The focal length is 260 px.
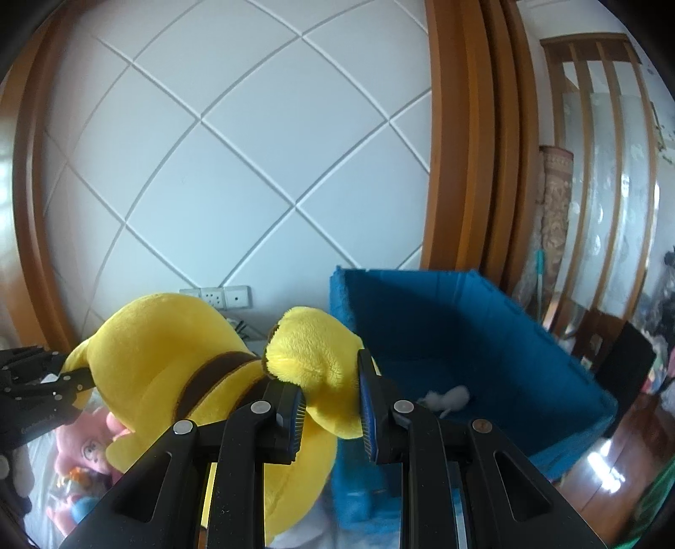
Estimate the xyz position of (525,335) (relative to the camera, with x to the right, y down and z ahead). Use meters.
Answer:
(0.396, 0.096, 0.420)

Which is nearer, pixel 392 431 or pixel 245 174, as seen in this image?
pixel 392 431

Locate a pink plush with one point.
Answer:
(85, 443)

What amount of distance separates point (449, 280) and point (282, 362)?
26.90 inches

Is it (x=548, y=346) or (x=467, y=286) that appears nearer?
(x=548, y=346)

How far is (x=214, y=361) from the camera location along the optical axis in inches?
4.47

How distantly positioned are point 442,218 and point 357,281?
36.2 cm

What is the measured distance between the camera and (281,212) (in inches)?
30.26

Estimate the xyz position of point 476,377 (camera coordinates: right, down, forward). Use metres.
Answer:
(0.373, 0.230, 0.571)

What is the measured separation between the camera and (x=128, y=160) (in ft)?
1.88

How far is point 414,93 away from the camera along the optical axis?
2.193 ft

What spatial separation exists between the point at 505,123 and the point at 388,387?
976mm

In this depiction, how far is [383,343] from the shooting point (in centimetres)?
73.9

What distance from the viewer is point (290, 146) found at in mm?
690

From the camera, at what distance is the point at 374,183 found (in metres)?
0.79

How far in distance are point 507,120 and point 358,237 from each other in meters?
0.70

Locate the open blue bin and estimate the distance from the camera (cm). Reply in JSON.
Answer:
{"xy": [484, 338], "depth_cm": 56.4}

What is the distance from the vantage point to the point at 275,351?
4.02 inches

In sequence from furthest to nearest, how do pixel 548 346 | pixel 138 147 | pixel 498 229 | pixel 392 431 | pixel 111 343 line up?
pixel 498 229, pixel 138 147, pixel 548 346, pixel 111 343, pixel 392 431
